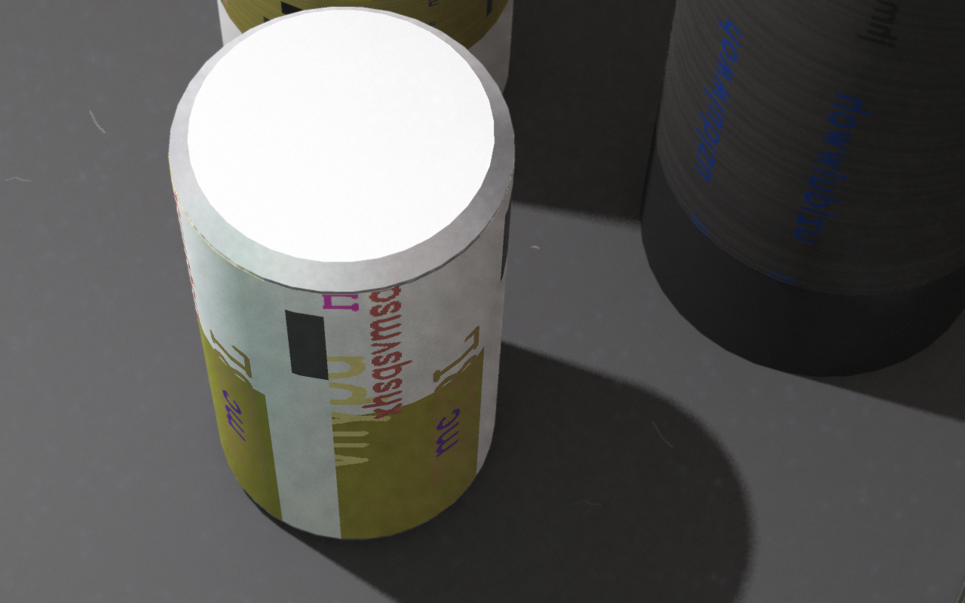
What is the distance between the camera and the can near [347, 263]?
Around 37.0cm.
What is the distance between the camera and point [899, 353]?
Around 49.7cm.
What is the distance between the camera and point [225, 111]?
Around 38.6cm.
What is the distance between the camera and point [445, 190]?
Around 37.8cm.
What is the distance between the camera and point [662, 468]?
Around 48.6cm.
What is the distance between the camera and point [445, 345]?
Around 40.3cm.
Q: distance between the can near [347, 263] and point [786, 321]?
Around 14.7cm.
Not the pixel distance, the real one: how far is point [662, 468] from point [445, 345]?
Around 10.1cm.
